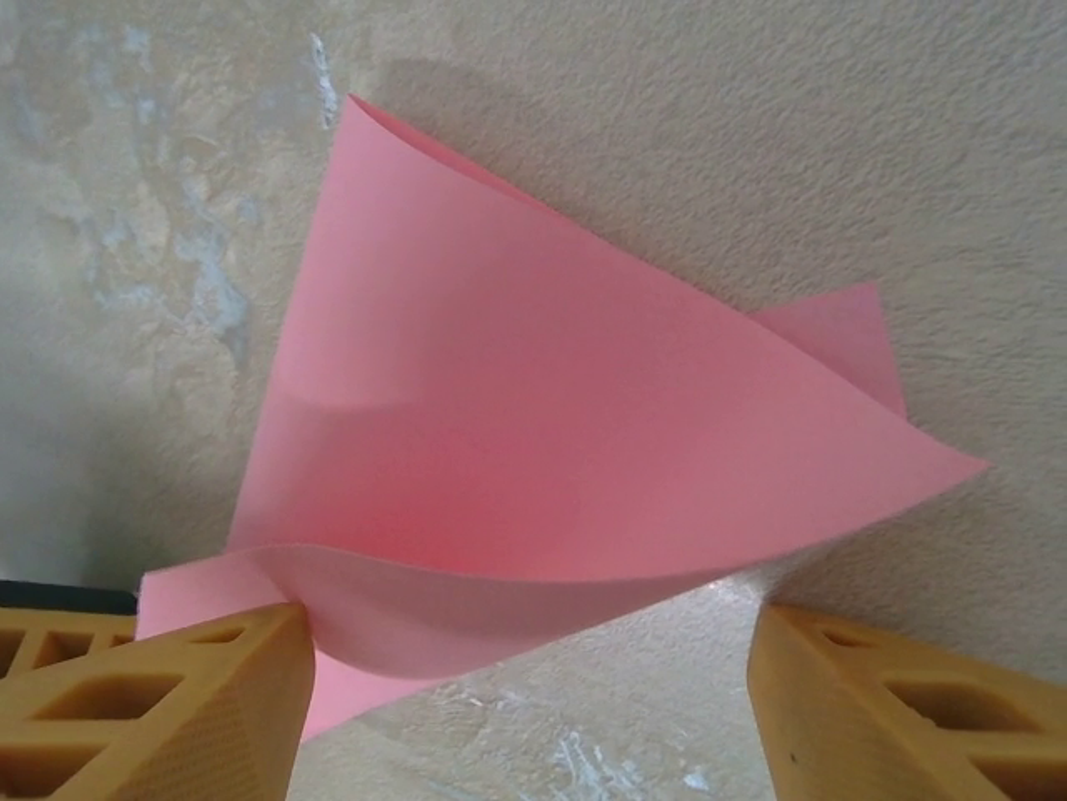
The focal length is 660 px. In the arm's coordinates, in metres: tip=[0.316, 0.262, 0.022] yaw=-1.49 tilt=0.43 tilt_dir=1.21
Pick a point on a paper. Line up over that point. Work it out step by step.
Paper: pixel (524, 438)
Where the gripper would land: (544, 618)
Error right in the image ≈ -0.005 m
Error up in the image ≈ 0.026 m
Image right, in the arm's axes = (cos(yaw), sin(yaw)) = (cos(-1.49), sin(-1.49)) = (0.081, -0.997)
Image up, in the arm's axes = (-sin(yaw), cos(yaw)) = (0.997, 0.081)
Move = error right * image right + error up * image up = -0.005 * (0.081, -0.997) + 0.026 * (0.997, 0.081) = (0.026, 0.007) m
Target = tip + move = (0.316, 0.262) + (0.026, 0.007) = (0.342, 0.269) m
Length of the move = sqrt(0.026^2 + 0.007^2) = 0.027 m
Lined up before the move (within 0.02 m)? 0.027 >= 0.02, so no
